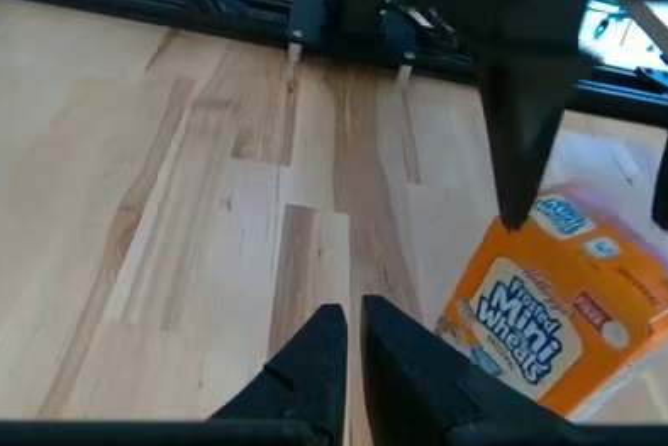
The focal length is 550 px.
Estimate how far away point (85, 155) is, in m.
0.376
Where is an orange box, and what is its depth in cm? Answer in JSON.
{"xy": [570, 301], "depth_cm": 20.6}
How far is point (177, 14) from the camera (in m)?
0.523
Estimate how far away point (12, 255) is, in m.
0.306
